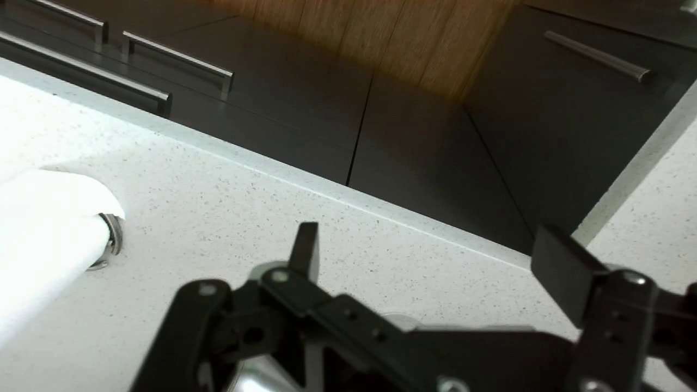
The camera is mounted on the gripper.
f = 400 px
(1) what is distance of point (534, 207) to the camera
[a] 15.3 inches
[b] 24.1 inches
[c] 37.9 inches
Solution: b
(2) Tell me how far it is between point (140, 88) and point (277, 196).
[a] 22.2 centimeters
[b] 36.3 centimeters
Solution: a
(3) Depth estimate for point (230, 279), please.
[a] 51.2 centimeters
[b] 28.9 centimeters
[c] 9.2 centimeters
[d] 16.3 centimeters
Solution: a
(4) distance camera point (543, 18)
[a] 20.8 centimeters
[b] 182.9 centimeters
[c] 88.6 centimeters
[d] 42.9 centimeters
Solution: c
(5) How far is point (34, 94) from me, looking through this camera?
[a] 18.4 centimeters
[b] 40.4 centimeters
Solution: b
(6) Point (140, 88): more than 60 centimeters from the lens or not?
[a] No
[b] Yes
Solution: a
